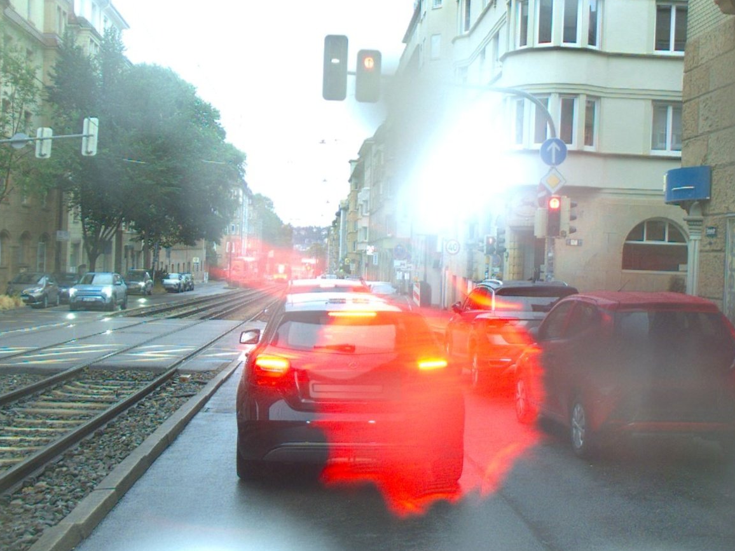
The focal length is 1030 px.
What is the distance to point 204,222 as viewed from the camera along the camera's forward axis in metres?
77.1

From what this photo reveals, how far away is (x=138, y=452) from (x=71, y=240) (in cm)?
5705

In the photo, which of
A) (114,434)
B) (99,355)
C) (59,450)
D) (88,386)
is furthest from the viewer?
(99,355)

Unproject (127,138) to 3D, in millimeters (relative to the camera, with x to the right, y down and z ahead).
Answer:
(-12565, -6874, 53584)

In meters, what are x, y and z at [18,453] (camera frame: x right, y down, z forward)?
(-3.28, 1.59, 9.57)

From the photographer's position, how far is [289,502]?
7315 mm

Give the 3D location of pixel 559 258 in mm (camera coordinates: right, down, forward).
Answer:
(6439, -525, 34584)

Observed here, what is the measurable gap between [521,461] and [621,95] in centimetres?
2765

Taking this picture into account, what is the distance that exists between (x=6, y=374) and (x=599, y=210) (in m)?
23.4

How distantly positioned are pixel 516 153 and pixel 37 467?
28.1 m

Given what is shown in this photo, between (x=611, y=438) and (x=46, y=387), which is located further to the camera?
(x=46, y=387)

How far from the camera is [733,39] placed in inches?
690

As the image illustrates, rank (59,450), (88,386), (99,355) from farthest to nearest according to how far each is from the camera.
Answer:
(99,355) > (88,386) > (59,450)

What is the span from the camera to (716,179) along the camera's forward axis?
59.3 ft

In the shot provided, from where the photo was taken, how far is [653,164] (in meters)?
34.7

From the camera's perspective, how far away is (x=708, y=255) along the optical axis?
18.3m

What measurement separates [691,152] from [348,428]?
1373 cm

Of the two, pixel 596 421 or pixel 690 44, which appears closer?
pixel 596 421

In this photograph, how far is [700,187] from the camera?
60.0 feet

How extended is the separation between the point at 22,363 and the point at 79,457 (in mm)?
8031

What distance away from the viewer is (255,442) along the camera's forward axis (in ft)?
24.5

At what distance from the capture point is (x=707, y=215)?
18405 millimetres

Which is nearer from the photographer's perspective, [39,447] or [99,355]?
[39,447]
